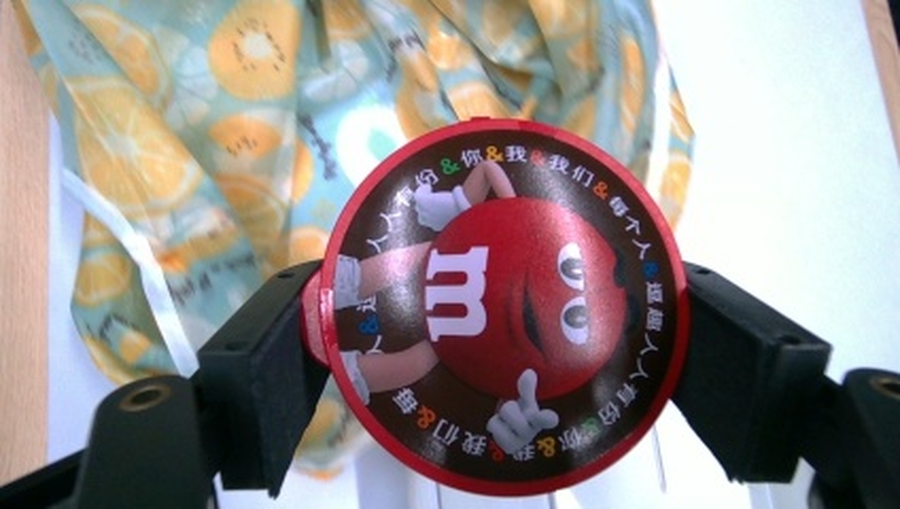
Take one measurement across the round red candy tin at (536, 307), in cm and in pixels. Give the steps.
Actual size ≈ 6.4 cm
Edges: (321, 307), (686, 307)
Size in pixels = 686 - 321 = 365 px
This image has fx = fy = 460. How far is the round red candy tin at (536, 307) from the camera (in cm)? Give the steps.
Distance from the camera = focal length · actual size / size in pixels = 460 · 6.4 / 365 = 8.1 cm
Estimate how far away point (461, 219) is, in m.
0.080
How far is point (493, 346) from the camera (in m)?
0.079
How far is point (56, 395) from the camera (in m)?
0.185
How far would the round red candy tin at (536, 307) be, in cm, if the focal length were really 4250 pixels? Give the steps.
Distance from the camera = focal length · actual size / size in pixels = 4250 · 6.4 / 365 = 74.5 cm
